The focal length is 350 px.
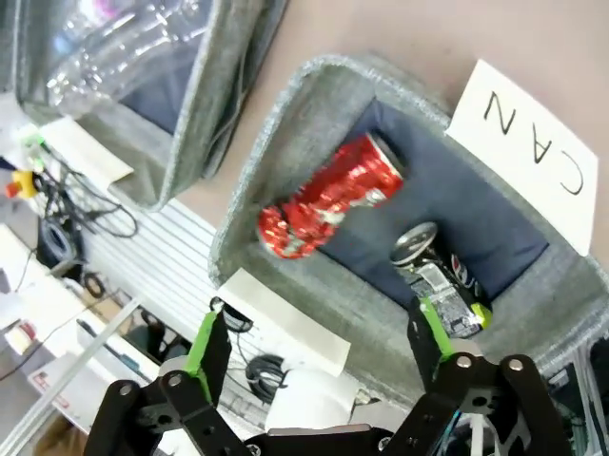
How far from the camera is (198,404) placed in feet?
0.29

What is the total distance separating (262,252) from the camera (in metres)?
0.30

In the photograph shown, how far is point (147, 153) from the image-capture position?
30.1cm

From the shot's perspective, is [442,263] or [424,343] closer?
[424,343]

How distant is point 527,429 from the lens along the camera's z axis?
0.213 ft

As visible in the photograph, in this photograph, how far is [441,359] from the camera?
10.2 cm

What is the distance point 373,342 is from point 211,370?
196 millimetres

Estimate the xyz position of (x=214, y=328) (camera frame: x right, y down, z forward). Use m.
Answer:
(-0.033, 0.036, 0.133)

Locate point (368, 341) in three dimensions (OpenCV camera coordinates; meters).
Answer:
(0.060, 0.089, 0.285)

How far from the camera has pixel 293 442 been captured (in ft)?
0.26

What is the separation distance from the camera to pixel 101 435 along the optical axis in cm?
7.3

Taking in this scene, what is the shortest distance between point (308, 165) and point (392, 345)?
0.562ft

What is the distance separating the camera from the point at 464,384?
0.09 meters

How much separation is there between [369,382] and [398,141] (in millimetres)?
196

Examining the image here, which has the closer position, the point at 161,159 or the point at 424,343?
the point at 424,343

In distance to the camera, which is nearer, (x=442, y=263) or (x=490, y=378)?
(x=490, y=378)
